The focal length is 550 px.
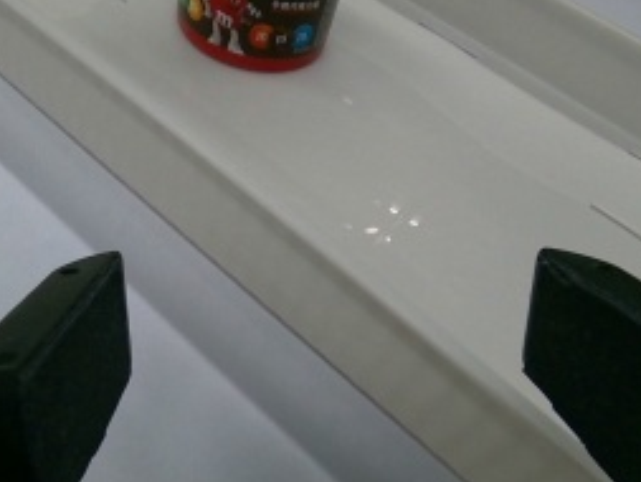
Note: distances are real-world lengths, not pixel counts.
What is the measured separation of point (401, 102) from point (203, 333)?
5.42 inches

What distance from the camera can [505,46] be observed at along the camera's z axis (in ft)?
0.902

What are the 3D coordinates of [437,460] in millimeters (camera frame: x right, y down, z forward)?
(30, 58, 147)

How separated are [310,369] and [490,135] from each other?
0.455 feet

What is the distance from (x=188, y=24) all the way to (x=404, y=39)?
4.23 inches

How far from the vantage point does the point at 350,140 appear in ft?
0.697

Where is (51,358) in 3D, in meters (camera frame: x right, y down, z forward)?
(-0.033, 0.015, 0.065)

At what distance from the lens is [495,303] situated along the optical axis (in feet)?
0.601

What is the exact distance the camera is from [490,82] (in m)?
0.265

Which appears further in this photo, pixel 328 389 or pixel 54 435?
pixel 328 389

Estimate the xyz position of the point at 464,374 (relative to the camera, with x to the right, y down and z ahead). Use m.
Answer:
(0.030, 0.028, 0.118)

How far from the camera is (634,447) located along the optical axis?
0.249 ft

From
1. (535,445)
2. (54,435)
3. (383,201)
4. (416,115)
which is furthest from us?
(416,115)

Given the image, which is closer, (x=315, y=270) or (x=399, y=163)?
(x=315, y=270)

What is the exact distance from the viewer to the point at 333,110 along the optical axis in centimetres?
22.1

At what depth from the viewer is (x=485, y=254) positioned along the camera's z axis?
195 millimetres

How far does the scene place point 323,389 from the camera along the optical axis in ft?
0.492

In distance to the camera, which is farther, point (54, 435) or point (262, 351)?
point (262, 351)

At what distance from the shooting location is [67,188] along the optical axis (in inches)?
6.52

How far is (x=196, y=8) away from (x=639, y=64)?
7.42 inches

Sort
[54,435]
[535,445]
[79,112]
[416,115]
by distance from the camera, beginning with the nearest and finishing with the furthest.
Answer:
[54,435], [535,445], [79,112], [416,115]

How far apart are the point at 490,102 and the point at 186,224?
16.0 cm
